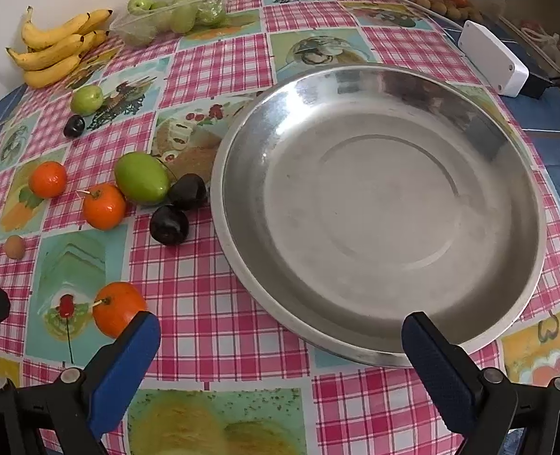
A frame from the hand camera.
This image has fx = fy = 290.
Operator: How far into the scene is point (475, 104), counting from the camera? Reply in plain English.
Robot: The camera is separated from point (475, 104) by 189 mm.
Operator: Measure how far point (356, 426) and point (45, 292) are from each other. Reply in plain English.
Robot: The real-world distance between point (356, 426) and point (45, 292) is approximately 262 mm.
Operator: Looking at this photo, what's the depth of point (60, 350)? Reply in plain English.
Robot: Point (60, 350) is at a depth of 164 mm.
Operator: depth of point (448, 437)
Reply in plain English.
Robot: The camera's distance to point (448, 437) comes out to 116 mm.
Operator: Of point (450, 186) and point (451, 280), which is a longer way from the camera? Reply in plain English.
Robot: Of point (450, 186) and point (451, 280), the camera is farther from point (450, 186).
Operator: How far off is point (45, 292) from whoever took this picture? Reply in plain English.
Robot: Point (45, 292) appears at a camera distance of 189 mm.
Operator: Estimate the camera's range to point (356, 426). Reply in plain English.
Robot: From where the picture was taken, point (356, 426) is about 130 mm away.
